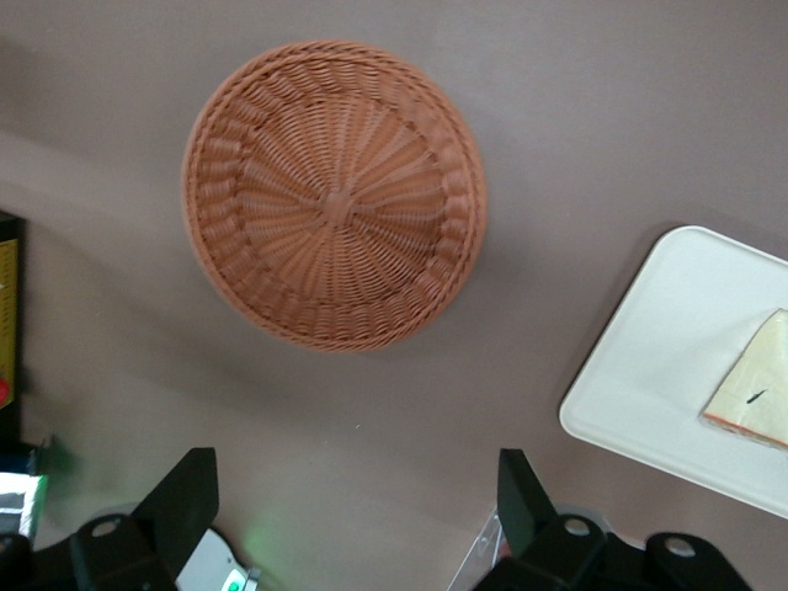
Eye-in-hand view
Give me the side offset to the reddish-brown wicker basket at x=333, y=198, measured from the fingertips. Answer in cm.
Estimate: 5.2 centimeters to the left.
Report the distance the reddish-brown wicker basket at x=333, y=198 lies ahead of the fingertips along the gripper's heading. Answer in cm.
35.1 centimeters forward.
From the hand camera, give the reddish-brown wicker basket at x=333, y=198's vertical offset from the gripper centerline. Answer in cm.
A correction of 10.2 centimeters up.
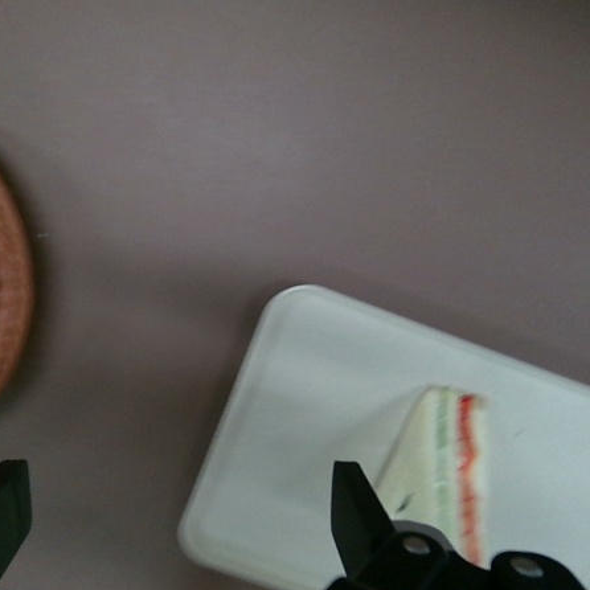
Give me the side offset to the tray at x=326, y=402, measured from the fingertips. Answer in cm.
Estimate: 10.0 centimeters to the right.
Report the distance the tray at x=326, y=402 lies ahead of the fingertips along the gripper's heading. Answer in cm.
26.0 centimeters forward.
